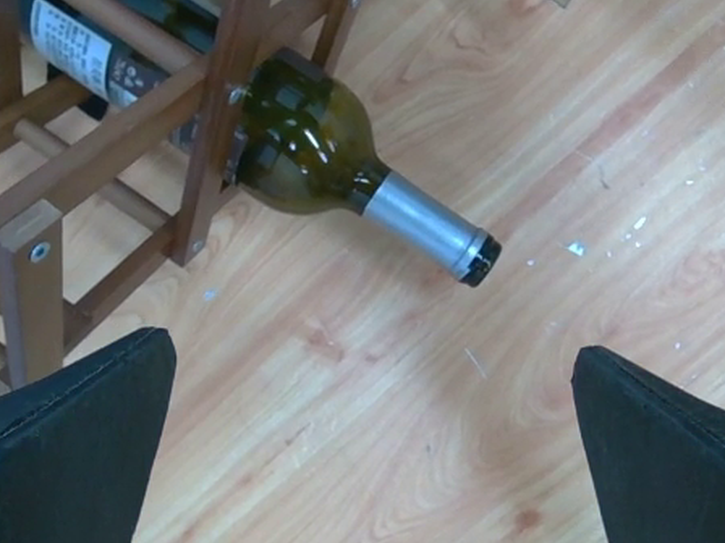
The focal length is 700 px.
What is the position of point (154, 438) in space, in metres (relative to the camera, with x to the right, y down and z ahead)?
(-0.042, 0.034, 0.141)

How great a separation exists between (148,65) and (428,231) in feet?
0.506

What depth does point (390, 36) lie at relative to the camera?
17.00 inches

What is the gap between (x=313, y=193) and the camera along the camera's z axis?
344mm

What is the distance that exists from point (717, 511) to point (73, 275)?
44.1cm

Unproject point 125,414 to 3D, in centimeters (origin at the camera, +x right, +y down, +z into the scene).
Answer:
(-4.2, 2.5, 12.3)

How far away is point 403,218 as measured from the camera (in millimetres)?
345

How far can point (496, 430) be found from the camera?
0.437 m

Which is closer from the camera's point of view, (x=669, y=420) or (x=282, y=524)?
(x=669, y=420)

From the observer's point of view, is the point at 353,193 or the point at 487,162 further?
the point at 487,162

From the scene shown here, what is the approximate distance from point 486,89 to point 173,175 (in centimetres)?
20.4

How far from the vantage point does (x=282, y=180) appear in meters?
0.341

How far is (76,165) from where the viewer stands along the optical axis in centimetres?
22.4

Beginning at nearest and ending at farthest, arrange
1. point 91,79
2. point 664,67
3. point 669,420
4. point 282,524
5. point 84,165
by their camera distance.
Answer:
point 669,420, point 84,165, point 91,79, point 664,67, point 282,524

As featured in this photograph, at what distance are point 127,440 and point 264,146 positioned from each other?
0.758 ft

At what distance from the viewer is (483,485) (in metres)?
0.440

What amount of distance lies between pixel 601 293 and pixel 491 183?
3.76 inches

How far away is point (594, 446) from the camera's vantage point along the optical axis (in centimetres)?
13.3

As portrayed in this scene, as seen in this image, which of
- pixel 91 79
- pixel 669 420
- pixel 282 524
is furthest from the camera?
pixel 282 524

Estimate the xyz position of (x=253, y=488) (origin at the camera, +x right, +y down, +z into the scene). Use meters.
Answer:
(-0.071, 0.141, 0.455)

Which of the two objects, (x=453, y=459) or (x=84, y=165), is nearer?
(x=84, y=165)

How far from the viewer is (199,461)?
1.500 feet
